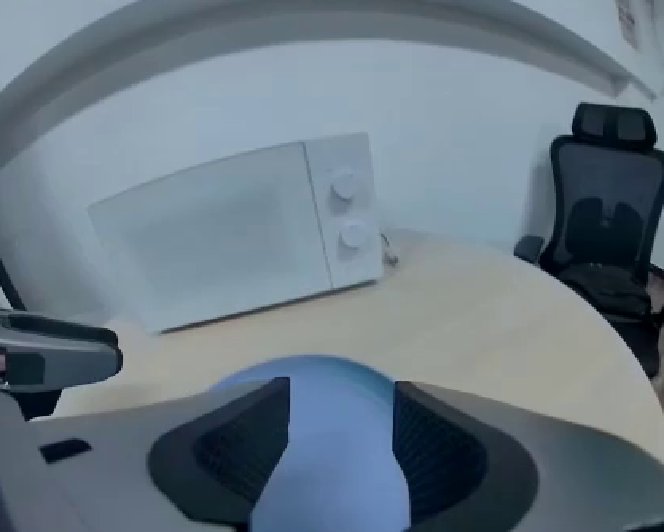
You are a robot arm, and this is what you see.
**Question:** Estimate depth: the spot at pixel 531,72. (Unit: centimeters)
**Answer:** 66.5cm

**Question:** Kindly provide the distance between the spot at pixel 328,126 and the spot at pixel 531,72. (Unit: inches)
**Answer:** 37.4in

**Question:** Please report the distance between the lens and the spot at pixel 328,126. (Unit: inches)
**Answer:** 26.3in

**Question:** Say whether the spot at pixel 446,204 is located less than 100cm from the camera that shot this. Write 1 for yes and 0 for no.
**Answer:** 1

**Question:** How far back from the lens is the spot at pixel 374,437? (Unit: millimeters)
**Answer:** 185mm

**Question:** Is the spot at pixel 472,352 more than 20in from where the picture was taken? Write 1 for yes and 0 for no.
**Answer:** 0

